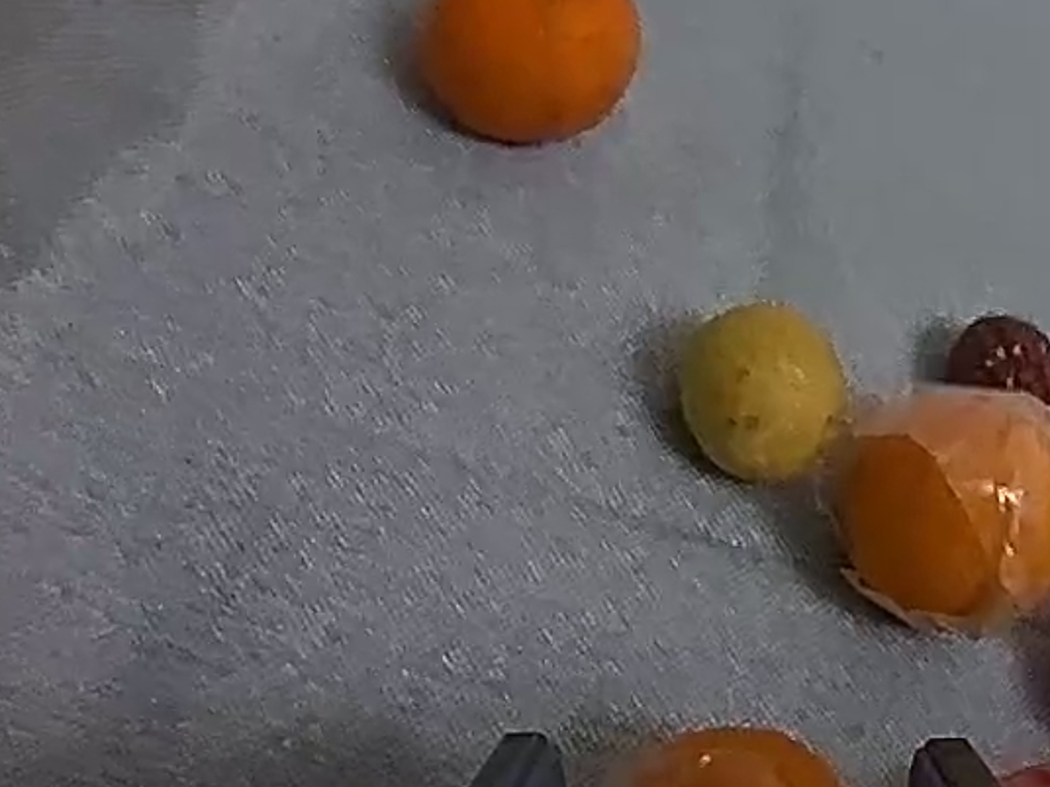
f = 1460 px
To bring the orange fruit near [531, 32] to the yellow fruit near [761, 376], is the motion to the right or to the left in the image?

right

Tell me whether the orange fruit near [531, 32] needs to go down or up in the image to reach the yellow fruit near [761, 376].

down

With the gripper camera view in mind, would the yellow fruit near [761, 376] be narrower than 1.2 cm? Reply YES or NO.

NO

